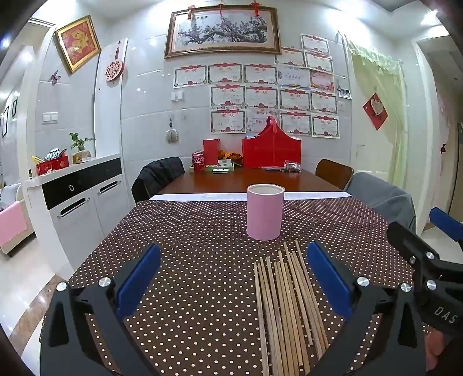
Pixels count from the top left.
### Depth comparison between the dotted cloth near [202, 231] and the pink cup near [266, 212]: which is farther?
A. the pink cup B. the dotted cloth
B

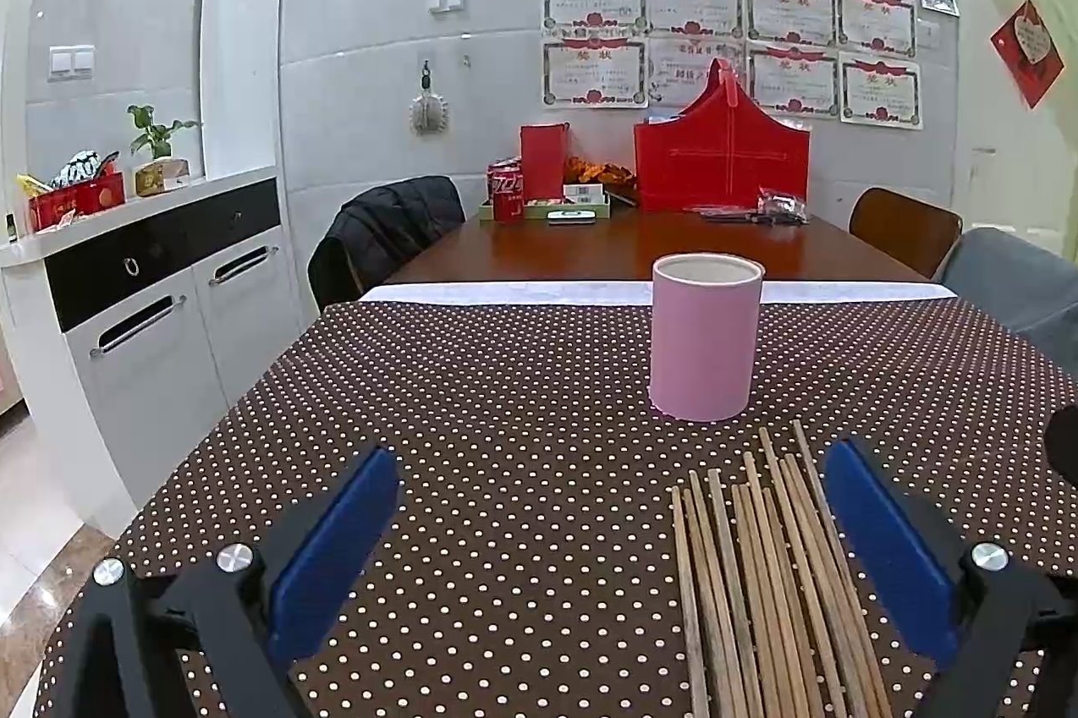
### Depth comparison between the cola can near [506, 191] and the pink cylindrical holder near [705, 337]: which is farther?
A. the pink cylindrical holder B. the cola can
B

